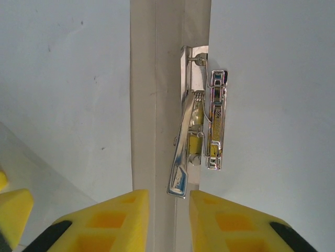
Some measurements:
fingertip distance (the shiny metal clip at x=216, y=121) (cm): 7.2
